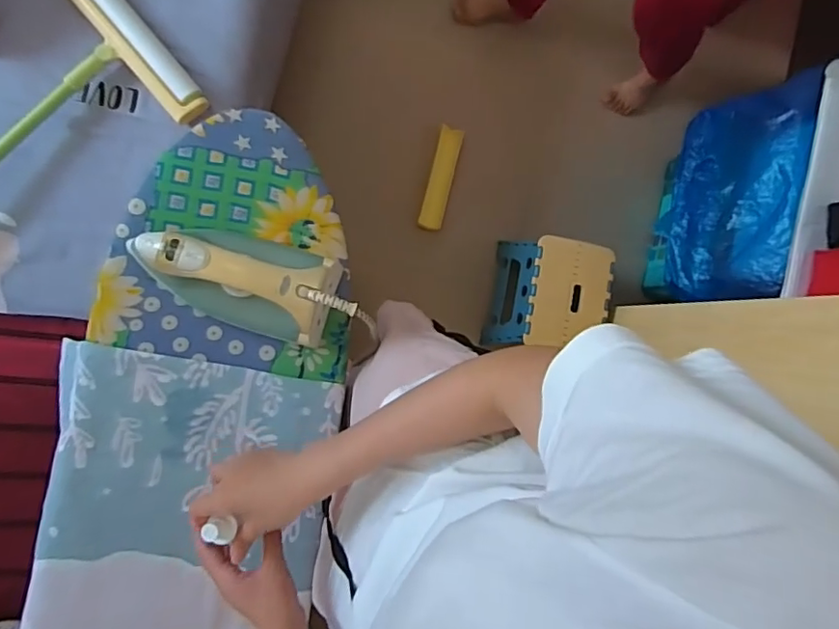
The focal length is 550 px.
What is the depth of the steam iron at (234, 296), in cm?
61.5
